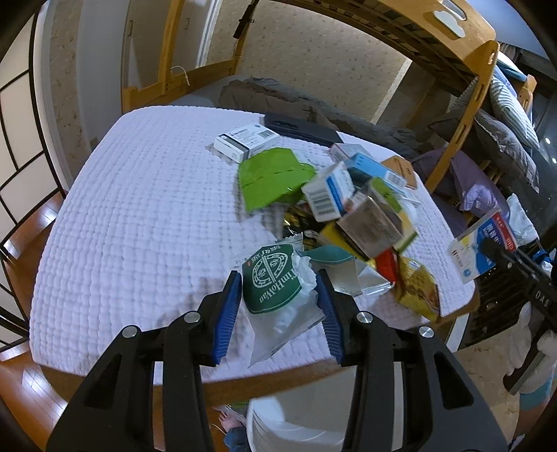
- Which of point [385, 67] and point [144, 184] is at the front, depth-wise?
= point [144, 184]
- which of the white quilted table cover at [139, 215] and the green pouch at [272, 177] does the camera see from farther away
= green pouch
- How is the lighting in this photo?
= The light is bright enough to see the items clearly, with dotted patches of light along parts of the table.
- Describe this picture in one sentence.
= A dark two-fingered gripper holds a silver and green packet over a table with a pile of small boxes and packets on it, while another gripper holds something at the right edge.
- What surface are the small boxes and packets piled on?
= A table with a white patterned cover
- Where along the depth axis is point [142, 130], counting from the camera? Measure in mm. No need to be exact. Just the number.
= 264
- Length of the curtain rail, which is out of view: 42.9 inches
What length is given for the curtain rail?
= The curtain rail's length is given as 42.9 inches.
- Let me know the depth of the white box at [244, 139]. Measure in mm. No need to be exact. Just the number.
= 280
